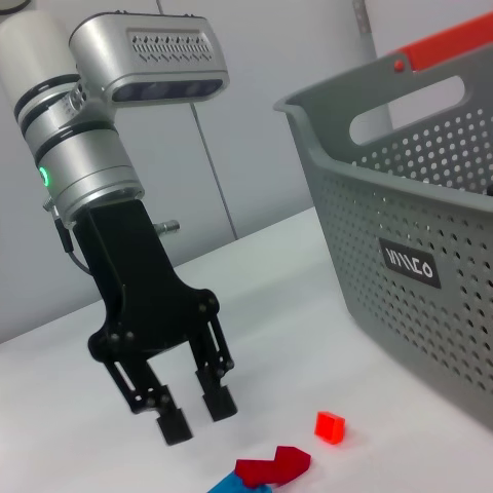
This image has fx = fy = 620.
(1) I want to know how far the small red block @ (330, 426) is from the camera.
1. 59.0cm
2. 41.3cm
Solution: 2
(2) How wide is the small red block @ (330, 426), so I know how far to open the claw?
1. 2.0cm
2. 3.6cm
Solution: 1
